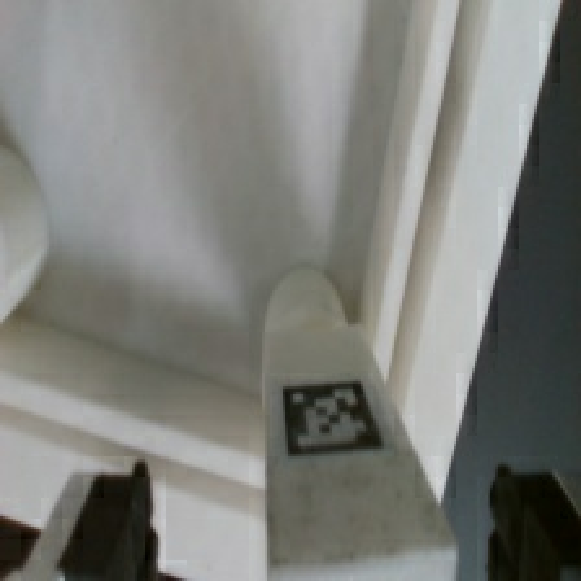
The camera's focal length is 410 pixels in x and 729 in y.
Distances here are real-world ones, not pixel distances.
- point <374, 156> / point <245, 123> distance: 4.9 centimeters
- real distance point <42, 79> to point <538, 208>: 18.7 centimeters
- point <71, 286> range from camera: 15.4 centimeters
- camera range to point <374, 156>: 15.3 centimeters
